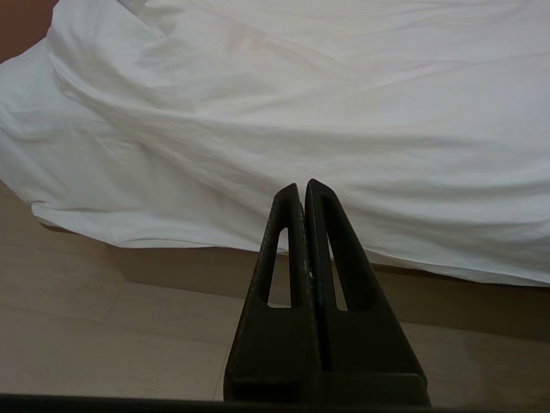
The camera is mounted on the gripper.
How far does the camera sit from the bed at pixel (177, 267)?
93 centimetres.
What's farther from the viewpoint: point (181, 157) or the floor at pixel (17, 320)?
The floor at pixel (17, 320).
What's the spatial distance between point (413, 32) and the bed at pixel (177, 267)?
71 centimetres.
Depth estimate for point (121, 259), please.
96 centimetres.
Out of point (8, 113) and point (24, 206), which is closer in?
Point (8, 113).
